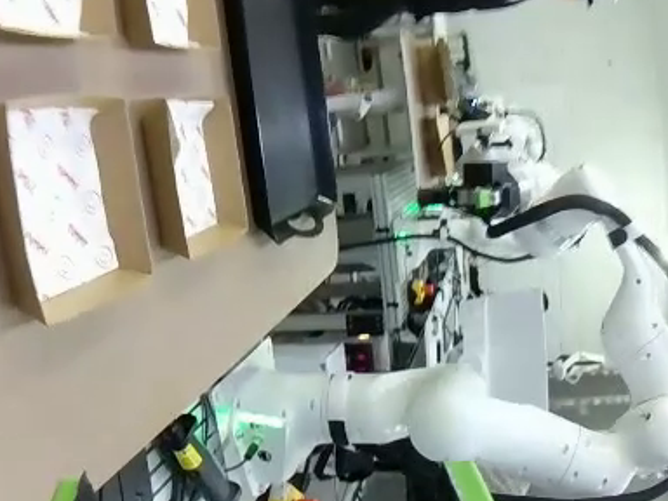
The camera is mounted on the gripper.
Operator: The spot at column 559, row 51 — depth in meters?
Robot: 4.43 m
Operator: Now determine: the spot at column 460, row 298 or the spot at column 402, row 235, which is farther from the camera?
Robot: the spot at column 460, row 298
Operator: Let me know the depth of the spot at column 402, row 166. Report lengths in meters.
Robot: 2.77 m
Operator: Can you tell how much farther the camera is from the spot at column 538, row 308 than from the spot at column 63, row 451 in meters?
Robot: 2.21 m
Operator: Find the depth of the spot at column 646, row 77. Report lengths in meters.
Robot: 4.33 m
